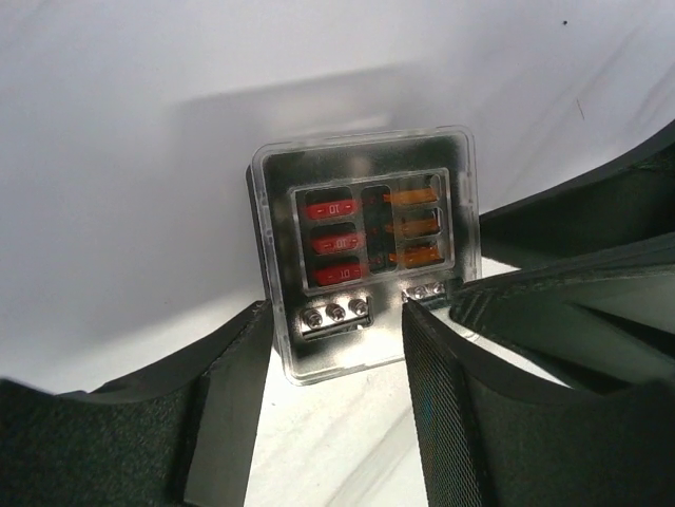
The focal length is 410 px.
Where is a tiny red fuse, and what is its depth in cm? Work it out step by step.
Position in the image: (324, 245)
Edges: (313, 247), (360, 238)
Size in pixels = sqrt((360 - 313)^2 + (247 - 238)^2) = 48 px
Physical size ≈ 1.8 cm
Depth = focal length * physical size / size in pixels = 410 * 1.8 / 48 = 15.4 cm
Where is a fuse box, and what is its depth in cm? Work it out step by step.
Position in the image: (366, 219)
Edges: (356, 136), (387, 362)
Size in pixels = sqrt((387 - 356)^2 + (362 - 136)^2) = 228 px
Physical size ≈ 9.0 cm
Depth = focal length * physical size / size in pixels = 410 * 9.0 / 228 = 16.2 cm
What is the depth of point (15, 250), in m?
0.14
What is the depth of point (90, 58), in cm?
14.3
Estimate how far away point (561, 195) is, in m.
0.17
